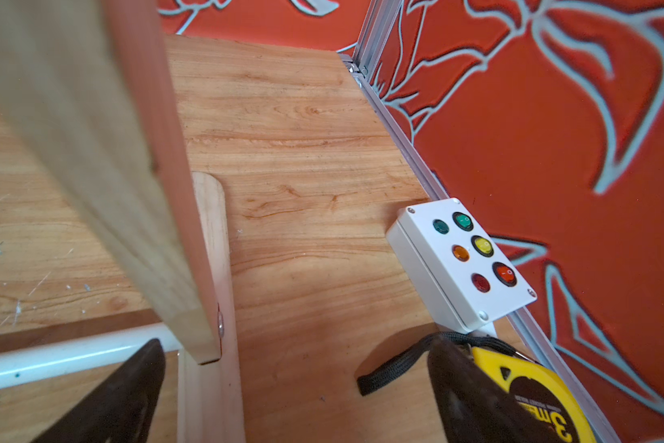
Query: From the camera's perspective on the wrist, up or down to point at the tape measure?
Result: Move down in the image.
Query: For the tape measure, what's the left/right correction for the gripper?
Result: About 12.8 cm right, I think.
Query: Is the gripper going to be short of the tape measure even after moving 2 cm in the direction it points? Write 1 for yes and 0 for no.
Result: 1
